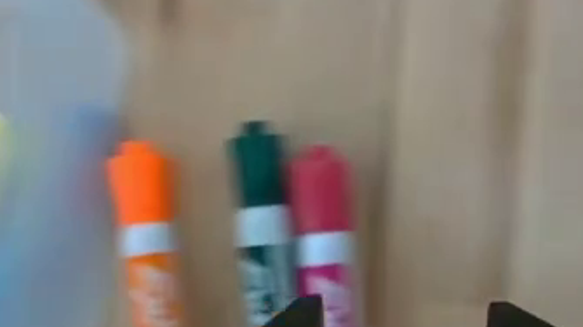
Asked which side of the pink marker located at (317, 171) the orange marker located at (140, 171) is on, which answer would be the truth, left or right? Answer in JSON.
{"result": "left"}
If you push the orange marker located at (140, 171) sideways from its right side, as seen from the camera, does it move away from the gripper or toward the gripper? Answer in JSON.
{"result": "away from the gripper"}
